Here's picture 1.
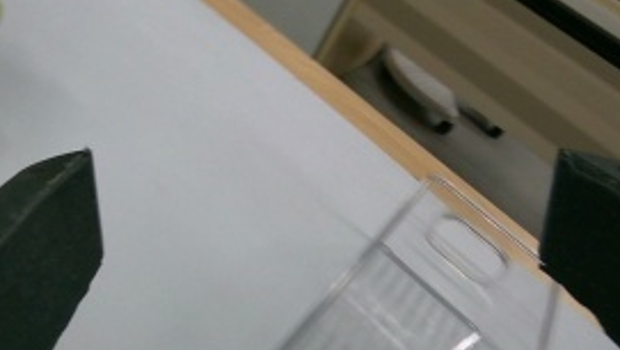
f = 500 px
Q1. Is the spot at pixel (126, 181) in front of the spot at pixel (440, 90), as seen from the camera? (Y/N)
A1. Y

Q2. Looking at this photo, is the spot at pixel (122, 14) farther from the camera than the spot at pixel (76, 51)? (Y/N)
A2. Y

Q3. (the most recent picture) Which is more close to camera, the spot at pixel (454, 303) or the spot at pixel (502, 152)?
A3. The spot at pixel (454, 303)

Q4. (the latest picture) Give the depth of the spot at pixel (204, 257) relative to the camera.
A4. 0.290m

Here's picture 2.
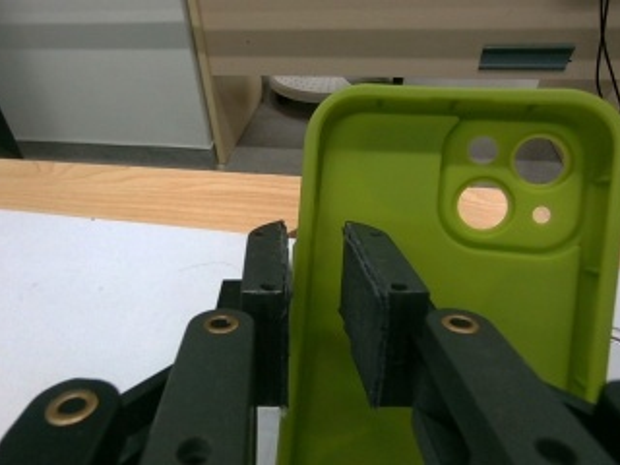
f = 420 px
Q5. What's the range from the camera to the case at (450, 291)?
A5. 0.115m

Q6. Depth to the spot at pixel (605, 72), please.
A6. 1.121m

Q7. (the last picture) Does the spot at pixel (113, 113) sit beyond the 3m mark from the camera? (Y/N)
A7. N

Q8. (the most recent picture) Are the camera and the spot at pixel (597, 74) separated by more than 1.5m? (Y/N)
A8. N

